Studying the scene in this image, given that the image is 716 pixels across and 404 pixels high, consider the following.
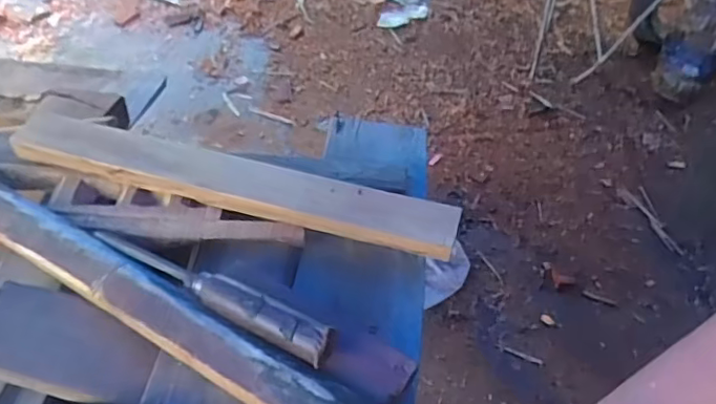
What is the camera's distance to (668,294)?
1.345 meters

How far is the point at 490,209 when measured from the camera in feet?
4.991

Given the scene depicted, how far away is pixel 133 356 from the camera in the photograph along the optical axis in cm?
52.2

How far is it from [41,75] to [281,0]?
1.490m

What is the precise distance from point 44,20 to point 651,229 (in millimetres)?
2080

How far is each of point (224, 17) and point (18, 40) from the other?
2.269ft

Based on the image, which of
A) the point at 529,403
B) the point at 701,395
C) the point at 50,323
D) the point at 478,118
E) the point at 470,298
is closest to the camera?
the point at 701,395

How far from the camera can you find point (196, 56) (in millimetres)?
2002

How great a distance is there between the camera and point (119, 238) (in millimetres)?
562

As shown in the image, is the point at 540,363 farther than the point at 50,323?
Yes

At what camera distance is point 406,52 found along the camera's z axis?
1.985 metres

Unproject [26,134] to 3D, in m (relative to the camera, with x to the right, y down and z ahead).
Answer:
(-0.328, -0.067, 0.624)

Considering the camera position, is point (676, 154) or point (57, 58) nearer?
point (676, 154)

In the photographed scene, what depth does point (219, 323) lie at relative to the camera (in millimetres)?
491

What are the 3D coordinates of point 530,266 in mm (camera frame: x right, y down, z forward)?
(401, 149, 1411)

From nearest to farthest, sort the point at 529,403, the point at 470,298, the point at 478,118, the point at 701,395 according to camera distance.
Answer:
the point at 701,395
the point at 529,403
the point at 470,298
the point at 478,118

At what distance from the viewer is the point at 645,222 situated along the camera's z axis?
4.886ft

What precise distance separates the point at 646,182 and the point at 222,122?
118.0 cm

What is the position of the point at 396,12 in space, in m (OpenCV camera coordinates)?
(0.134, -0.664, 2.133)

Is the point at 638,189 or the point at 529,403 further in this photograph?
the point at 638,189

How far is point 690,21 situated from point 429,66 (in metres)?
0.748

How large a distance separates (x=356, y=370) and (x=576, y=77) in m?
1.661

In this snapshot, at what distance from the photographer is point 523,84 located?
1.877 metres
